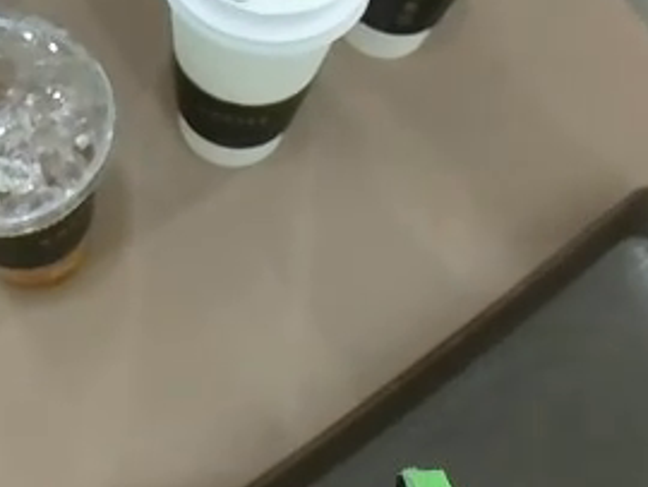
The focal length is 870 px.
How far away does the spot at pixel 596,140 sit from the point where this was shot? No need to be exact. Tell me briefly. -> Around 54 centimeters.
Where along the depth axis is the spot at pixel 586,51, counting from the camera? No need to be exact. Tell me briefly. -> It's roughly 56 centimeters from the lens.
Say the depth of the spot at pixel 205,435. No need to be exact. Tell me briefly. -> 44 centimeters from the camera.
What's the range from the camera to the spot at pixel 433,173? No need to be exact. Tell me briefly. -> It's about 51 centimeters away.
